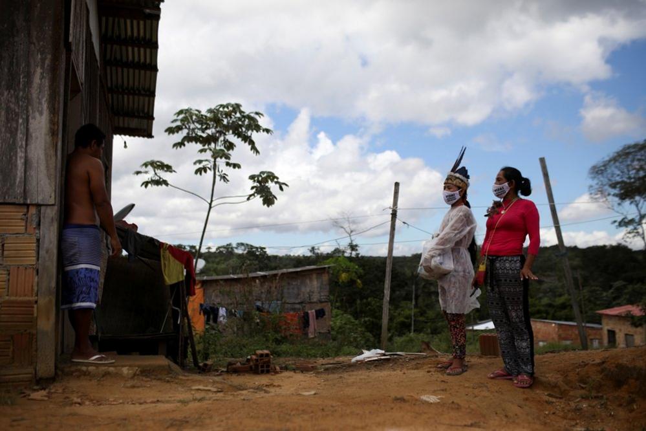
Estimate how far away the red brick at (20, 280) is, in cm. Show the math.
Opposite edges: (21, 266), (21, 297)
True size ≈ 22.7 cm
Size in pixels = 297 - 266 = 31 px
Focal length ≈ 580 px
Depth = focal length * true size / size in pixels = 580 * 22.7 / 31 = 424.7 cm
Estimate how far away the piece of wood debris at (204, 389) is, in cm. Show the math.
Opposite edges: (191, 387), (222, 391)
True size ≈ 24.3 cm
Size in pixels = sqrt((222 - 191)^2 + (391 - 387)^2) = 31 px
Depth = focal length * true size / size in pixels = 580 * 24.3 / 31 = 454.6 cm
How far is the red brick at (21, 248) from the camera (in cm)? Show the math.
Opposite edges: (2, 249), (37, 249)
True size ≈ 25.5 cm
Size in pixels = 37 - 2 = 35 px
Depth = focal length * true size / size in pixels = 580 * 25.5 / 35 = 422.6 cm
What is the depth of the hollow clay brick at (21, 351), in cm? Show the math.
Opposite edges: (23, 332), (23, 365)
True size ≈ 23.7 cm
Size in pixels = 365 - 332 = 33 px
Depth = focal length * true size / size in pixels = 580 * 23.7 / 33 = 416.5 cm
